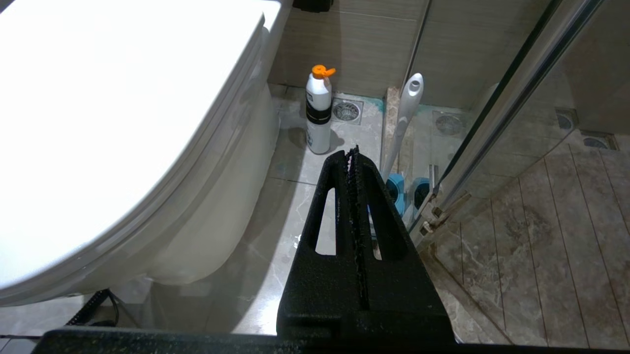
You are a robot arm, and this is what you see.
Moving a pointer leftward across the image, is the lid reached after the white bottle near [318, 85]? Yes.
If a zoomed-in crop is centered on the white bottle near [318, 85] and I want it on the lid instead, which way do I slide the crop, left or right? Left.
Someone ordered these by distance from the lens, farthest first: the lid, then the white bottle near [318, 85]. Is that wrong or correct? Wrong.
